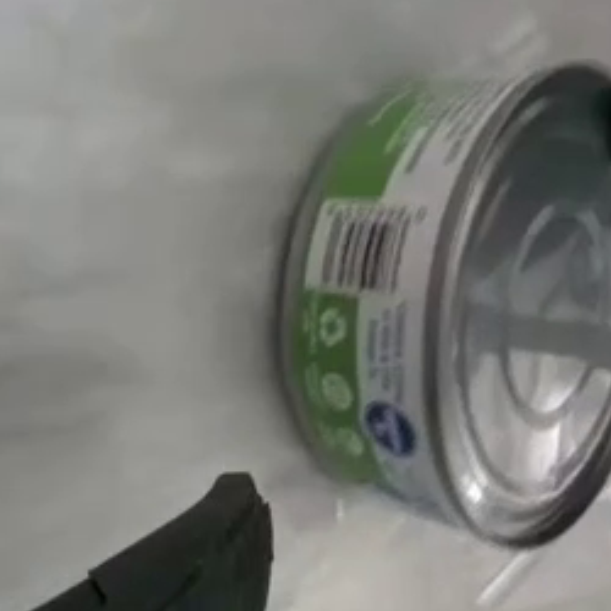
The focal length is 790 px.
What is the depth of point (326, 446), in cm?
13.3
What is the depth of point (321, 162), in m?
0.13
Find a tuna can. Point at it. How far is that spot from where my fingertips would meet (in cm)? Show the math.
Where the fingertips would meet: at (462, 518), depth ≈ 11.0 cm
Tuna can: at (470, 296), depth ≈ 11.2 cm
Ahead = object depth - fingertip depth = 11.2 - 11.0 = 0.2 cm
Right of the fingertips ≈ 0.1 cm
Down from the fingertips ≈ -3.1 cm
Distance = sqrt(ahead^2 + right^2 + down^2) = sqrt(0.2^2 + 0.1^2 + (-3.1)^2) = 3.1 cm
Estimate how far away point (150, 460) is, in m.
0.12
